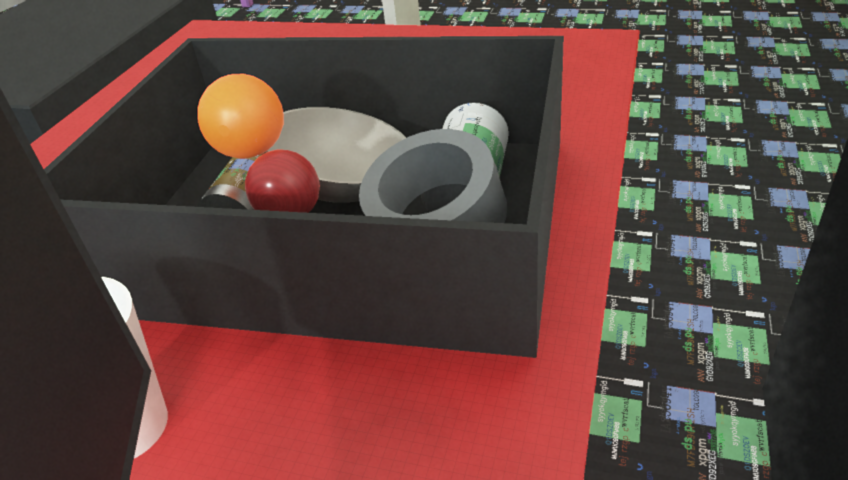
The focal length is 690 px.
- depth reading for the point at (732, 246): 161.6 centimetres
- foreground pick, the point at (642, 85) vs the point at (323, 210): the point at (323, 210)
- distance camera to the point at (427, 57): 69.3 centimetres
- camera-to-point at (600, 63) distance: 86.7 centimetres
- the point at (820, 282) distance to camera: 100.9 centimetres
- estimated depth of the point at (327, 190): 61.1 centimetres
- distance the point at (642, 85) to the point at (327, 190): 188.2 centimetres
